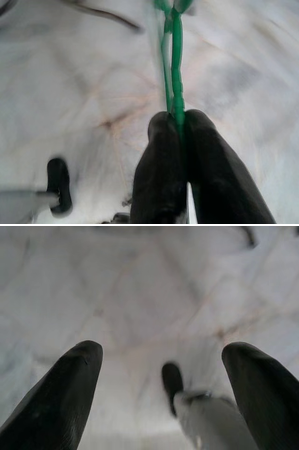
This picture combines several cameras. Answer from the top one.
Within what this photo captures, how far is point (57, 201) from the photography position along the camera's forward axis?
0.588 m

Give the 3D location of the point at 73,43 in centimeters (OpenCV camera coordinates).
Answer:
(-34.5, -30.1, 84.7)

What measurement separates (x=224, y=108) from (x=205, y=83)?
114 mm

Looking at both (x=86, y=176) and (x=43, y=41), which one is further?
(x=43, y=41)

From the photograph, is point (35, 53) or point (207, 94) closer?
point (207, 94)

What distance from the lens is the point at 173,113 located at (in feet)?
0.284

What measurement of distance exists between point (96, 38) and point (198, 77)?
0.482m

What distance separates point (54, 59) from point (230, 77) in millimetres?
753

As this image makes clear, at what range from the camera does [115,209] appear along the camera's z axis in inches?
24.01

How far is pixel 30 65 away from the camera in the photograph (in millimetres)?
855

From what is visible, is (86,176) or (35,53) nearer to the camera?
(86,176)

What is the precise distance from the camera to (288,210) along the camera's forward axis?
1.974 feet

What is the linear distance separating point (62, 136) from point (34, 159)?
122mm

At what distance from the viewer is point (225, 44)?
75.2 cm

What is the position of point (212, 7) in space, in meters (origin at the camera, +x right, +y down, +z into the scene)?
(0.273, -0.442, 0.804)

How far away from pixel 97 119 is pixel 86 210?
0.305 m

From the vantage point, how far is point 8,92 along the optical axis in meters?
0.834

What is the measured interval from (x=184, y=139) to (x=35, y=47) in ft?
3.290

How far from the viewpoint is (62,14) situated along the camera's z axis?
2.874 feet

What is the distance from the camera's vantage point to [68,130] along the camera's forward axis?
67.6cm

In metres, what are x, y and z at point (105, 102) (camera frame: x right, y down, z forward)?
(-0.162, -0.029, 0.693)
